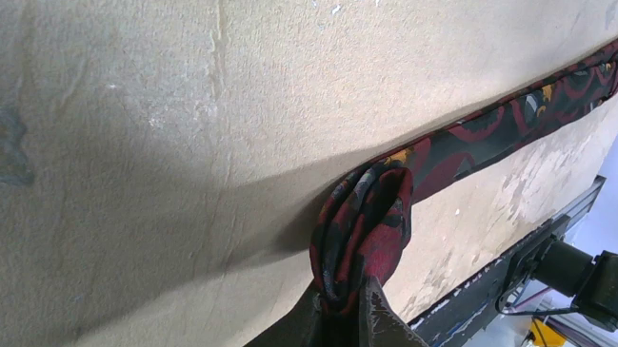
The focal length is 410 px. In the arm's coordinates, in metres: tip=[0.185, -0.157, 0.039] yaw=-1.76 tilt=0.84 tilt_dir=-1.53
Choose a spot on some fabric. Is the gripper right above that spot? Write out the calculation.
Fabric: pixel (360, 236)
Where the gripper would land: (288, 241)
Offset right in the picture ≈ 0.013 m
Offset up in the picture ≈ 0.012 m
Picture right, in the arm's axes = (cos(yaw), sin(yaw)) = (cos(-1.76), sin(-1.76)) = (-0.188, -0.982)
Picture up, in the arm's axes = (-sin(yaw), cos(yaw)) = (0.982, -0.188)
Move = offset right × picture right + offset up × picture up = 0.013 × (-0.188, -0.982) + 0.012 × (0.982, -0.188) = (0.009, -0.015) m
Goal = tip + move = (0.185, -0.157) + (0.009, -0.015) = (0.194, -0.172) m
Distance to move = √(0.009² + (-0.015)²) = 0.017 m
Lined up (within 0.02 m)? 0.017 < 0.02, so yes
